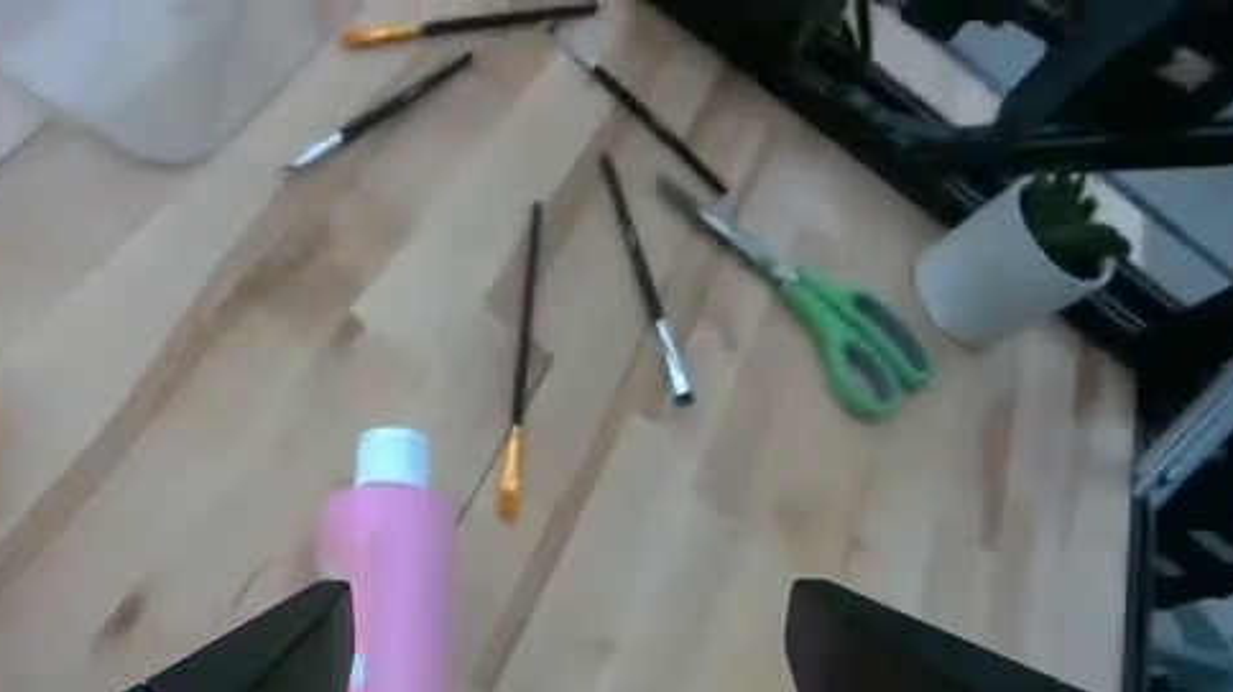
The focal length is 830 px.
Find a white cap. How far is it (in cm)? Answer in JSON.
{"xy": [394, 448], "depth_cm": 29.4}
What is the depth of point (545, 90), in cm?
45.2
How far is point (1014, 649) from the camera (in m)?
0.427
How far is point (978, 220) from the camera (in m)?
0.481
